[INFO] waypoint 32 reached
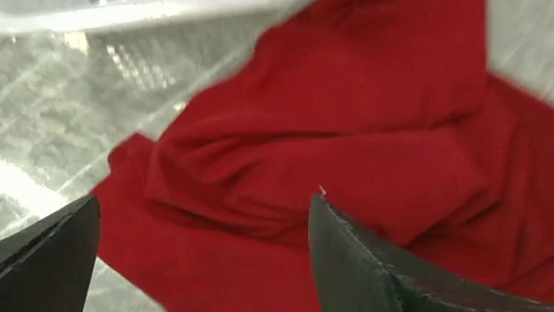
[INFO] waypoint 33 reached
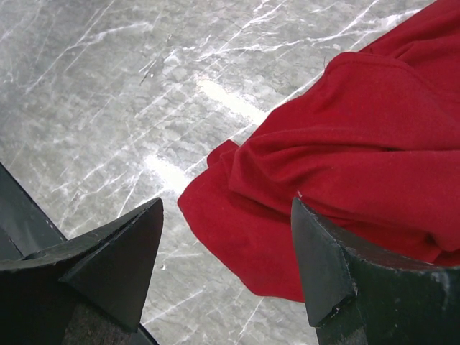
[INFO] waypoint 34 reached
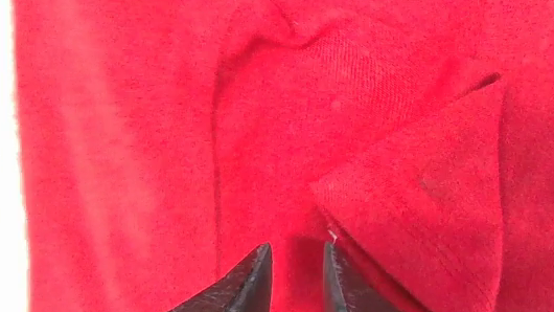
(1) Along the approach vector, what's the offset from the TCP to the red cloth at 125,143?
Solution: 1.3 inches.
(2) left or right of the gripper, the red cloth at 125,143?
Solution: Left.
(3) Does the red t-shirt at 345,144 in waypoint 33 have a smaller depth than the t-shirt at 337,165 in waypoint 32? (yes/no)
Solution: Yes.
